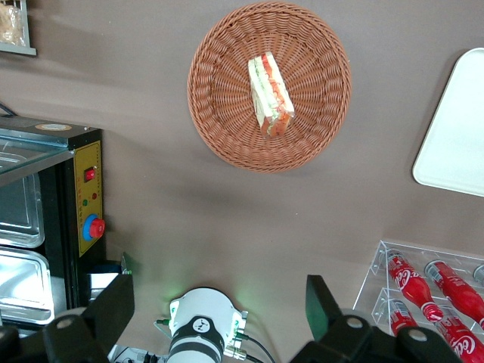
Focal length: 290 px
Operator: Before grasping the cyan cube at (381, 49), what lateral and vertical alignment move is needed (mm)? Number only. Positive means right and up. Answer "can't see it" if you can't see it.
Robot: can't see it
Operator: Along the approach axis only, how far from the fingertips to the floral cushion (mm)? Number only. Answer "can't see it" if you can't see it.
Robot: can't see it
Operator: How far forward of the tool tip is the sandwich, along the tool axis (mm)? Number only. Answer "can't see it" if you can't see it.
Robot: 345
